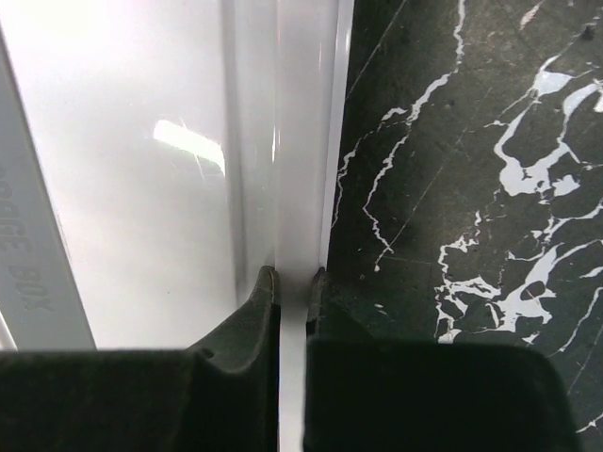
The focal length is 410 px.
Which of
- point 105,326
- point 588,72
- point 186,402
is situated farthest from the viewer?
point 105,326

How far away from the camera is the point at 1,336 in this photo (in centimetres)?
19.5

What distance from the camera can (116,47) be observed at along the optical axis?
131 millimetres

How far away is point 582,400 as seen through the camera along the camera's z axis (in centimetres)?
16.3

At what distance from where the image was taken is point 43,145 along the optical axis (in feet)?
0.490

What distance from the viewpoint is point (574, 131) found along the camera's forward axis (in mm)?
120

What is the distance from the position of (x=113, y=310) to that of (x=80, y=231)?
0.037 metres

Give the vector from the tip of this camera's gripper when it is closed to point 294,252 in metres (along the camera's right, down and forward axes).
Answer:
(-0.002, -0.009, 0.001)

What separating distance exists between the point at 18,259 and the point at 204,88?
110 mm

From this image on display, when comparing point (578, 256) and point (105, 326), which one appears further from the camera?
point (105, 326)

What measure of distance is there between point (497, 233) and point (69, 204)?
0.519 ft

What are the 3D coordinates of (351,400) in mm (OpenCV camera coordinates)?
(4, 13, 30)

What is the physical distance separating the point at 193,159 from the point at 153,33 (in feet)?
0.132

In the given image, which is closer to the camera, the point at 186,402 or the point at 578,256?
the point at 186,402

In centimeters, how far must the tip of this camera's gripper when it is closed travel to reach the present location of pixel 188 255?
4.5

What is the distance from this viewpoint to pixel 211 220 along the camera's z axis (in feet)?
0.497

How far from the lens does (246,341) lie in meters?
0.081

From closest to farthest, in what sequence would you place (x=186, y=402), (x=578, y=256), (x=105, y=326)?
1. (x=186, y=402)
2. (x=578, y=256)
3. (x=105, y=326)

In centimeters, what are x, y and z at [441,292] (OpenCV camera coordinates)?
(5.4, 2.6, 15.5)

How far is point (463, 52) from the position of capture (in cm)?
11.8

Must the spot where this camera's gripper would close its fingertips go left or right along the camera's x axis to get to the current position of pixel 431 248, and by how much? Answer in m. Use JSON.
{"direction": "right", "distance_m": 0.048}

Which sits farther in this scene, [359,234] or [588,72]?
[359,234]

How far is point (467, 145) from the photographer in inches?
5.10

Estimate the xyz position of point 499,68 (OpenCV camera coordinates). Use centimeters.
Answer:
(5.9, -4.7, 11.8)

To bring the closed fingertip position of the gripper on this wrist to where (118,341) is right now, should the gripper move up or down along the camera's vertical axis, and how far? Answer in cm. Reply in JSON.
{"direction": "down", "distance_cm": 3.2}

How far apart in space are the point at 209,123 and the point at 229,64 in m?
0.020

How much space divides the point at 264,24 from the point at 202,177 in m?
0.054
